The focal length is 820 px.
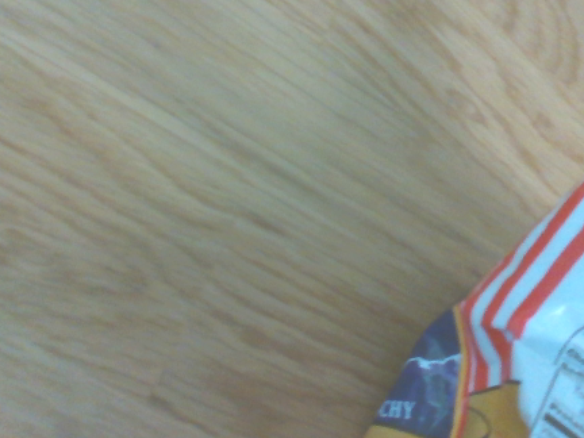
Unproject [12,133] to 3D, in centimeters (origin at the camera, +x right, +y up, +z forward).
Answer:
(-5.9, 1.8, 17.3)

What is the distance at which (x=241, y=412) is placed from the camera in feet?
0.631

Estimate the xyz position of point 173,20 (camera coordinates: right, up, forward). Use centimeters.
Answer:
(-2.9, 4.8, 19.7)

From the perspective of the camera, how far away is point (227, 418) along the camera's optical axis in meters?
0.190

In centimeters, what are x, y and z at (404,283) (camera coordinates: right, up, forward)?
(3.1, -1.8, 22.4)

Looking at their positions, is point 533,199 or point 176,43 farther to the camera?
point 533,199

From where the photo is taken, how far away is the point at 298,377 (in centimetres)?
20.2

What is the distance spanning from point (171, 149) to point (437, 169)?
0.272 ft

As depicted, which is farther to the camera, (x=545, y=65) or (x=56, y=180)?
(x=545, y=65)

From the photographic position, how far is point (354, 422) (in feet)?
0.685

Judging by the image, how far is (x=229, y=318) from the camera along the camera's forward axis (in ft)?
0.637

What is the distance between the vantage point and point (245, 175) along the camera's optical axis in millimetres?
202

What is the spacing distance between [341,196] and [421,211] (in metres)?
0.027

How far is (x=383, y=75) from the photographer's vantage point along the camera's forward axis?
23.0 cm

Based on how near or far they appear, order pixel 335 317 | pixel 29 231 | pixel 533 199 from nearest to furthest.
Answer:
1. pixel 29 231
2. pixel 335 317
3. pixel 533 199

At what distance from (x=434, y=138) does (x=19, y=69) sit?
11.7 centimetres

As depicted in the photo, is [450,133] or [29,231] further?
[450,133]

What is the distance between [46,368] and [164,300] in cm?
2.9

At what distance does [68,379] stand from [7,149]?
0.050 meters

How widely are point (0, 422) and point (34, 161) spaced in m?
0.054

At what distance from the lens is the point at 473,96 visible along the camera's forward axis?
24.8cm

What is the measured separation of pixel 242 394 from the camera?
193 millimetres

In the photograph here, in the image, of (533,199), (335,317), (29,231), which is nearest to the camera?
(29,231)
